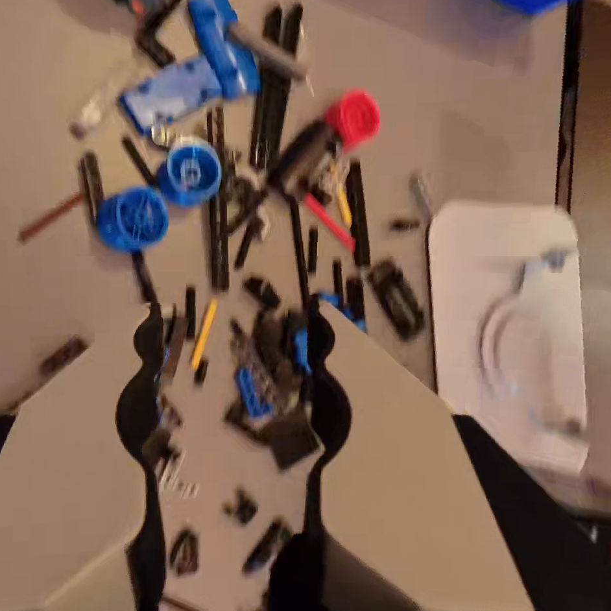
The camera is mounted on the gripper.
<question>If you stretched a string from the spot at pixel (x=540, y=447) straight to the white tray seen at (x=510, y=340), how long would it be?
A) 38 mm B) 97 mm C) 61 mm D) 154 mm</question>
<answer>B</answer>
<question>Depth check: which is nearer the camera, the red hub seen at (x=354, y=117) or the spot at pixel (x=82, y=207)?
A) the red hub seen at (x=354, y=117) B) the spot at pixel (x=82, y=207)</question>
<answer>B</answer>
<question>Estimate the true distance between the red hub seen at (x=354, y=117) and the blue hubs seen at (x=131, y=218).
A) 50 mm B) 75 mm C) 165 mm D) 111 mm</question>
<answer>C</answer>
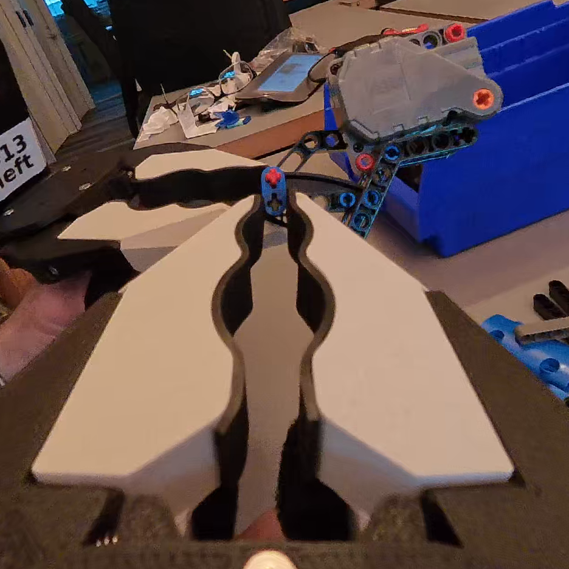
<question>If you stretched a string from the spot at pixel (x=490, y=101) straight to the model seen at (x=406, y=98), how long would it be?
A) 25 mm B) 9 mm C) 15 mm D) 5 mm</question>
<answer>A</answer>
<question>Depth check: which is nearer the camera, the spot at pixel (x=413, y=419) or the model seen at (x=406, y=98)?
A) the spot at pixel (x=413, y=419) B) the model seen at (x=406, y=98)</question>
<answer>A</answer>
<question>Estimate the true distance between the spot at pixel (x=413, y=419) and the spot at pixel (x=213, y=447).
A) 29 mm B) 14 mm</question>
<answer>A</answer>
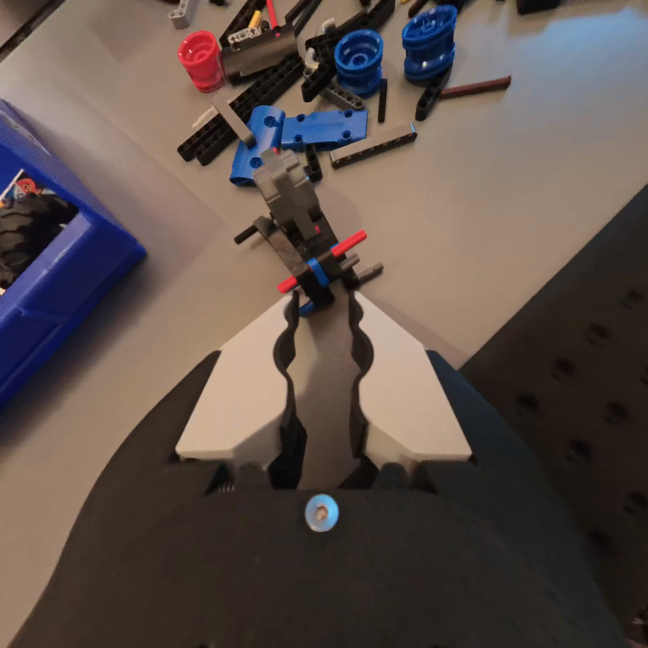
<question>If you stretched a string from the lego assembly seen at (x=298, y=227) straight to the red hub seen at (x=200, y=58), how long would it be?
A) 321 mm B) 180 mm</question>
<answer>B</answer>
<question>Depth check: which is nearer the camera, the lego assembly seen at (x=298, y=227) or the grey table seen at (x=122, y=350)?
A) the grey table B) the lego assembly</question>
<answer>B</answer>
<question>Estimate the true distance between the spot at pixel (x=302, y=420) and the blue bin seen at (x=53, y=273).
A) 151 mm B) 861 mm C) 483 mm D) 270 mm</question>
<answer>A</answer>
